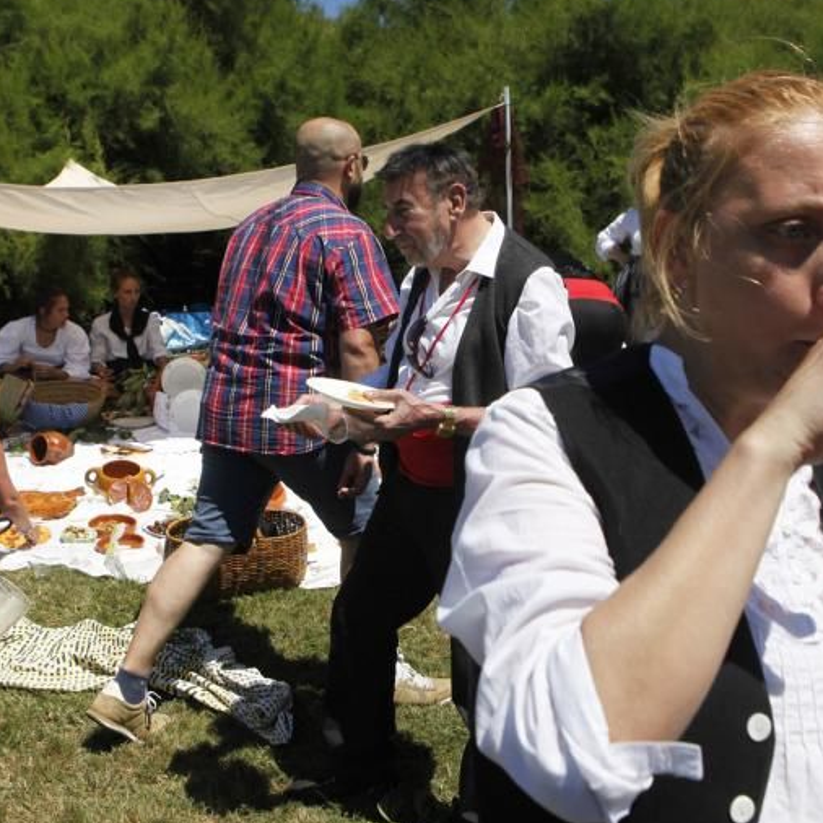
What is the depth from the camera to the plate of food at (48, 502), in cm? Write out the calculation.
Edge pixels: (20, 496), (84, 494)
True size across the view ≈ 37.0 cm
Size in the image = √((84 − 20)² + (496 − 494)²) = 64 px
Focal length ≈ 1010 px
Distance from the camera = focal length × true size ÷ size in the image = 1010 × 37.0 ÷ 64 = 583.9 cm
